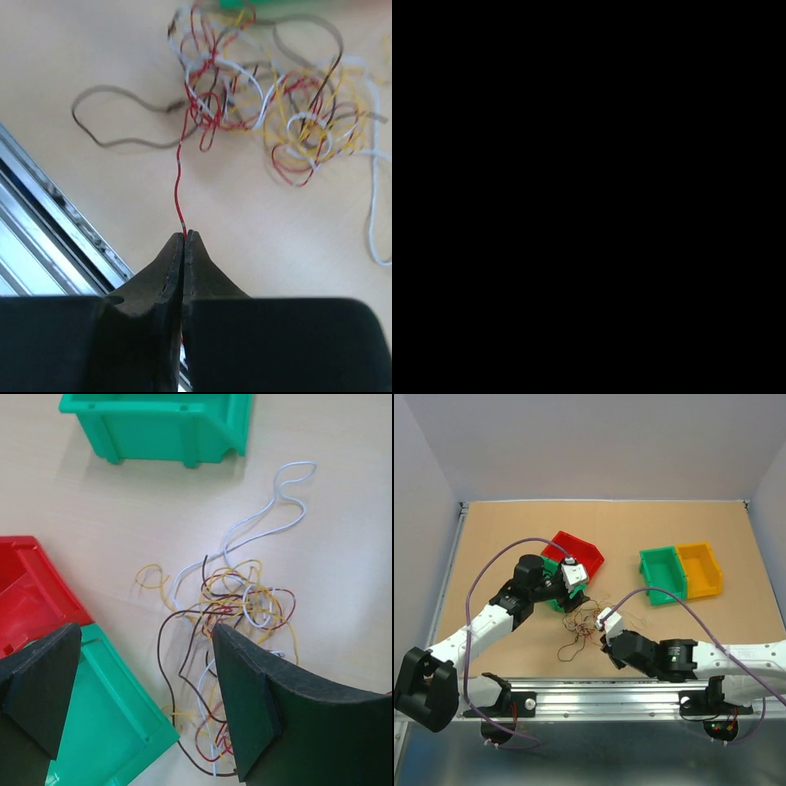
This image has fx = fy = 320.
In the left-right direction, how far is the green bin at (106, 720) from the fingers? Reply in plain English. Looks like 0.041 metres left.
